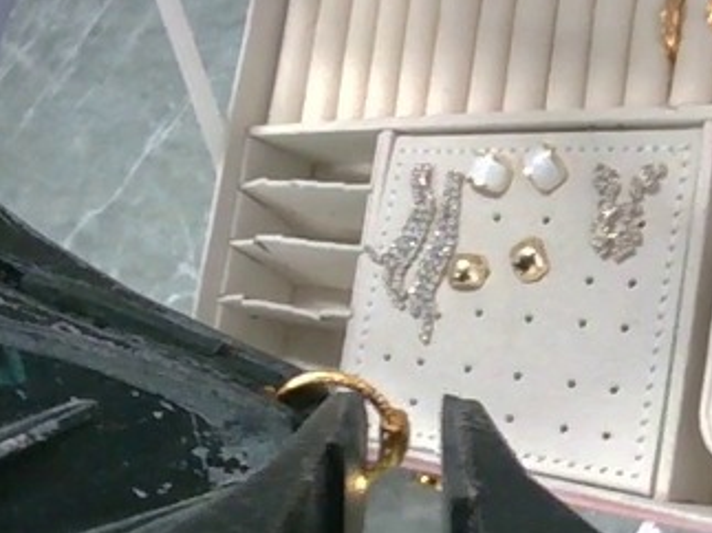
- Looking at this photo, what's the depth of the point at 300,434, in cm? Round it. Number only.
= 13
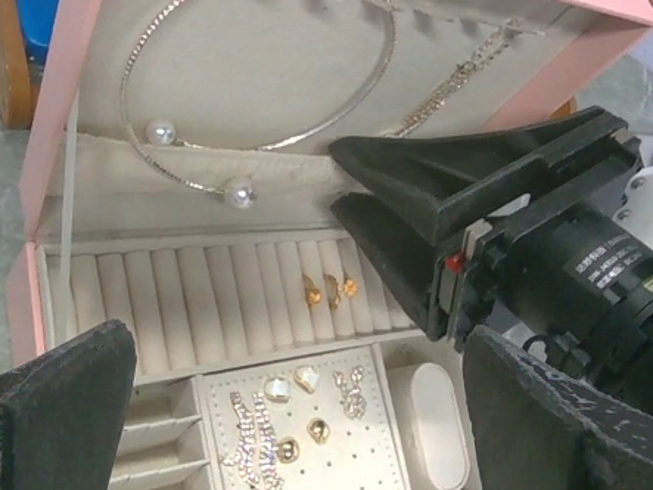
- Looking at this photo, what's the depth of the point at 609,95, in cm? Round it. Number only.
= 72
